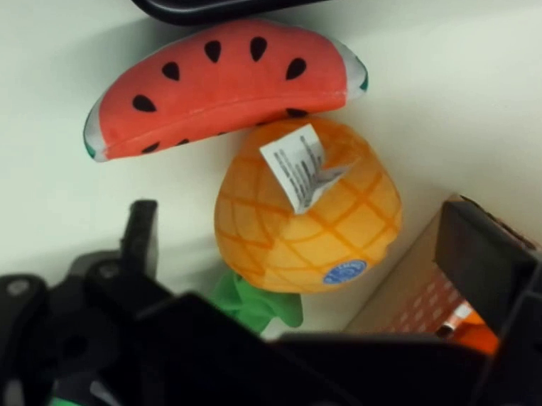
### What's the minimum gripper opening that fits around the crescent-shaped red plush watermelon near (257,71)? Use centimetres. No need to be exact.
Just about 5 cm.

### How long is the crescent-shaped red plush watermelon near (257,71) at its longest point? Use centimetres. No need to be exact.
close to 12 cm

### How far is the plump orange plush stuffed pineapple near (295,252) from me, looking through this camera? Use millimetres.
Roughly 223 mm from the viewpoint.

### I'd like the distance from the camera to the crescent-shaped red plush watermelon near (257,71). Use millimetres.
It's about 240 mm away.

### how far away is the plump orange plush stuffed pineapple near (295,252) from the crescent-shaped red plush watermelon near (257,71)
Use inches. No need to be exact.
About 3 in, straight-line.

